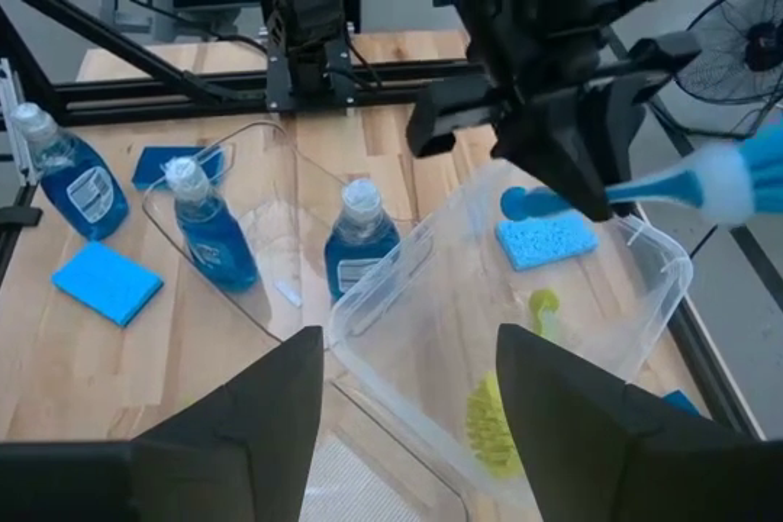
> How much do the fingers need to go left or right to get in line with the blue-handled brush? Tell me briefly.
Maybe 6.0 inches to the right.
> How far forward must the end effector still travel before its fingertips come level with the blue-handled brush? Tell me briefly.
Something like 3.7 inches.
